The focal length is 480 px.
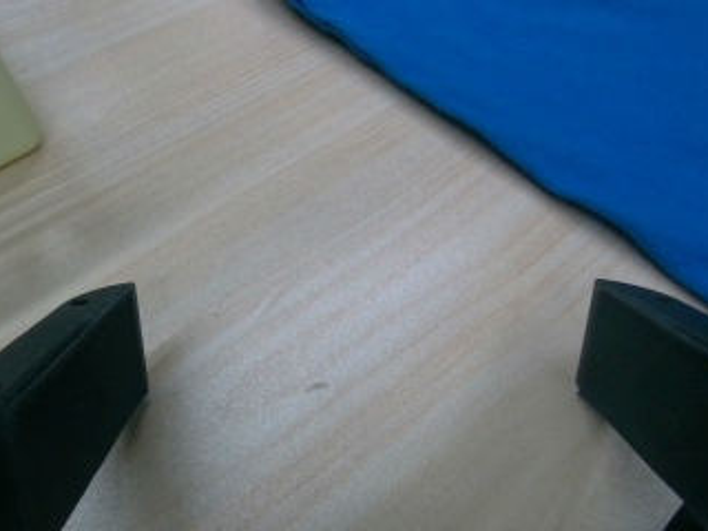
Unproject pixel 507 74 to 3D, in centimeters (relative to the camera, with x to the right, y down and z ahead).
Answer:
(4.8, -6.0, 15.2)

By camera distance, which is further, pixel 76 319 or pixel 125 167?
pixel 125 167

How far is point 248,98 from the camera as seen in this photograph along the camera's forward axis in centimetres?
14.2

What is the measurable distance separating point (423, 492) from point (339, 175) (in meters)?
0.078

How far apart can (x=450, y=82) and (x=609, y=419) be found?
0.104m

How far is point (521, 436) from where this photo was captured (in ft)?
0.316

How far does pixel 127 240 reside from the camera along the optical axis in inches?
4.49

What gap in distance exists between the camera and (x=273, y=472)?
9.0 centimetres

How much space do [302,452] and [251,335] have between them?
2.7 cm

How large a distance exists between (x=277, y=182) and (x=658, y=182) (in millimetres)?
102

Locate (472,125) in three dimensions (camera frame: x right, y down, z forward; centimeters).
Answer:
(3.4, -4.0, 14.0)

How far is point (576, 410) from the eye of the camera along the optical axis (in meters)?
0.100

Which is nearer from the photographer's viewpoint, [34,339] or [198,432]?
[34,339]

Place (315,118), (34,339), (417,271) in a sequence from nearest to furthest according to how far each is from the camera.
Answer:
(34,339) → (417,271) → (315,118)

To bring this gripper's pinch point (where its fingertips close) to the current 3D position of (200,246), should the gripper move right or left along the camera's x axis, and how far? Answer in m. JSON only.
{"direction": "left", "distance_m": 0.039}

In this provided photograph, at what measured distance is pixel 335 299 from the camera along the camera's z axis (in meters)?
0.109

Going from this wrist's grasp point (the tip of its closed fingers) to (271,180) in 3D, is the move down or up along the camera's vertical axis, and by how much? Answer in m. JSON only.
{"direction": "up", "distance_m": 0.030}

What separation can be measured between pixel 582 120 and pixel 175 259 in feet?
0.395

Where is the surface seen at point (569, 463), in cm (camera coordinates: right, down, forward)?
(4.1, 3.8, 9.4)

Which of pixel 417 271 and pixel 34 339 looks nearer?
pixel 34 339

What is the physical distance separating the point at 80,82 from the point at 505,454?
0.506 ft

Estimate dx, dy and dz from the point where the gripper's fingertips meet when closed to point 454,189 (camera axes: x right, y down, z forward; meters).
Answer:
(0.024, -0.028, 0.015)

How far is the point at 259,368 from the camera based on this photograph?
0.100 metres

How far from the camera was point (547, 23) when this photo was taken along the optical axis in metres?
0.167

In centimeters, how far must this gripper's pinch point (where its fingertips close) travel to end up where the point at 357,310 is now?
0.6

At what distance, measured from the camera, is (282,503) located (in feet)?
0.286

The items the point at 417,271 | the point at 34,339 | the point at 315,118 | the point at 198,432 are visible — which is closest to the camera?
the point at 34,339
